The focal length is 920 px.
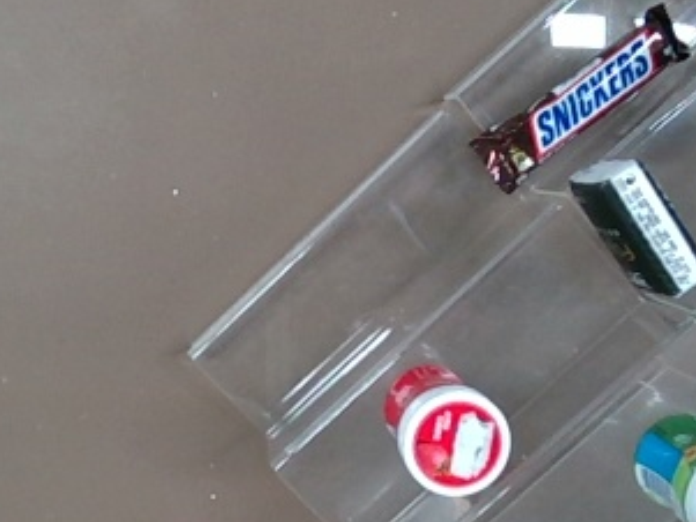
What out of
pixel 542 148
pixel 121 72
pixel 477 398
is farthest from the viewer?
pixel 121 72

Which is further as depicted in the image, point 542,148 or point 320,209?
point 320,209

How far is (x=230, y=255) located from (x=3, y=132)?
0.544ft

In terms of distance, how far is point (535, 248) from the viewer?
23.90 inches

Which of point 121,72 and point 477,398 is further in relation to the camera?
point 121,72

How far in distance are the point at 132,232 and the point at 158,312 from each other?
5.6 cm

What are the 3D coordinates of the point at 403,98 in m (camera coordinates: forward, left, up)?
(0.597, -0.034, 0.103)

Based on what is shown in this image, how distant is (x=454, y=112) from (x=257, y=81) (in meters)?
0.125

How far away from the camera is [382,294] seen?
602mm

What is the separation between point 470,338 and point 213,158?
204 millimetres

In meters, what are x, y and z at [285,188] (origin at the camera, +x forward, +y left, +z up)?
(0.596, 0.041, 0.047)

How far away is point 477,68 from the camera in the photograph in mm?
595

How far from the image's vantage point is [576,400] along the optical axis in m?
0.612

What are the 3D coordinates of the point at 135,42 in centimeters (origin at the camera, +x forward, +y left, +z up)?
(58.1, 13.5, 13.9)

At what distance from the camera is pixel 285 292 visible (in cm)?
59.9

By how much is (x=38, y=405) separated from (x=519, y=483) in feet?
1.029

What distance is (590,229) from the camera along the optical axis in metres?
0.574

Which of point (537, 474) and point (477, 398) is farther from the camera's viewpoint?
point (537, 474)

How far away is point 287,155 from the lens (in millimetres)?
595

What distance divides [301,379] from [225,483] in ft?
0.292

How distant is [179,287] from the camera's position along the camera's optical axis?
596mm

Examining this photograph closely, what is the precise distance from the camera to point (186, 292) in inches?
23.49

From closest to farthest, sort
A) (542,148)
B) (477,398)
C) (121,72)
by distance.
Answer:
(477,398) < (542,148) < (121,72)
